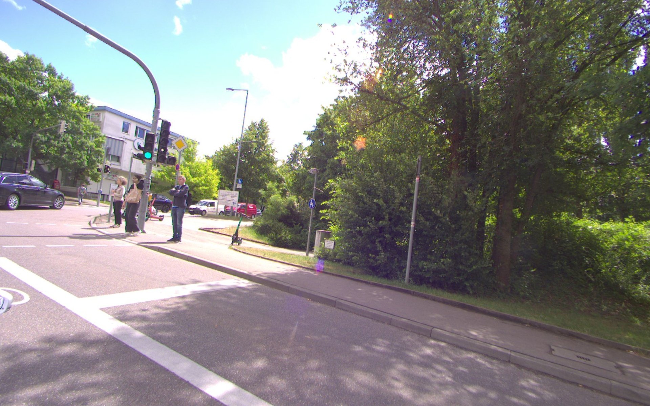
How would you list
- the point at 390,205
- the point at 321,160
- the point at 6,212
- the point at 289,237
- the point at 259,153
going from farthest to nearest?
the point at 259,153, the point at 321,160, the point at 289,237, the point at 6,212, the point at 390,205

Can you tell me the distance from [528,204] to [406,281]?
434cm

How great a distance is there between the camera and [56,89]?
30564 mm

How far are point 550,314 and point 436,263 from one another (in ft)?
8.54

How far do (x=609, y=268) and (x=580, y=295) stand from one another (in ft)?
4.36

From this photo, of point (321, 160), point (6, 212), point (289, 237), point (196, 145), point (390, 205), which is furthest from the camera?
point (196, 145)

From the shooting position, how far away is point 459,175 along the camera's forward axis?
8.36 m

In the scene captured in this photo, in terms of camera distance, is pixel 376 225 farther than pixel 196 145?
No

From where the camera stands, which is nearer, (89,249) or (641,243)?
(89,249)

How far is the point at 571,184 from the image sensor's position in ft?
31.7

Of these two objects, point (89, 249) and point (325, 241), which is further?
point (325, 241)

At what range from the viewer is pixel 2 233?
803cm

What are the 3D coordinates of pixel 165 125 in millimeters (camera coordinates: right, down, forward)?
(-5201, -2701, 10812)

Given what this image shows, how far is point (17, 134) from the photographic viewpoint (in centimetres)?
3216

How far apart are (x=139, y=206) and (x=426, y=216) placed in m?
8.48

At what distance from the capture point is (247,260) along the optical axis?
341 inches

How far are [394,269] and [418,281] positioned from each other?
74 cm

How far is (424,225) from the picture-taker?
844 cm

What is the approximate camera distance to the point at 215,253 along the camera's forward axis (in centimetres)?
878

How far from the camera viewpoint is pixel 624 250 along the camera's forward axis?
34.2ft

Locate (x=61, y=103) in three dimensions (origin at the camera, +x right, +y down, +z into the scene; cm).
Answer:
(-2575, -1017, 3241)

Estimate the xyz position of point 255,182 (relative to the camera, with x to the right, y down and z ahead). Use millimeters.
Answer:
(-5981, -2391, 28121)

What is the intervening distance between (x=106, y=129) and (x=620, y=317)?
46982 mm
